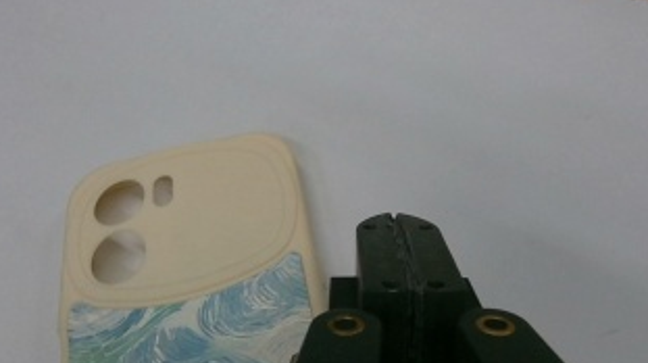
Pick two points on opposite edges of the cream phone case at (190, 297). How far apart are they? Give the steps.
Actual span: about 8.1 cm
Opposite edges: (60, 327), (316, 269)
Span in pixels = sqrt((316 - 60)^2 + (327 - 269)^2) = 262 px
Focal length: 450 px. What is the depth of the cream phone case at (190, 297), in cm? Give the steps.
Distance from the camera = focal length * actual span / span in pixels = 450 * 8.1 / 262 = 13.9 cm
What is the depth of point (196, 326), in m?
0.136
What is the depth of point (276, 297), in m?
0.141
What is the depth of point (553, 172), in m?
0.166
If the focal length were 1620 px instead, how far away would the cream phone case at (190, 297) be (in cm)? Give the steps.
Distance from the camera = focal length * actual span / span in pixels = 1620 * 8.1 / 262 = 50.1 cm
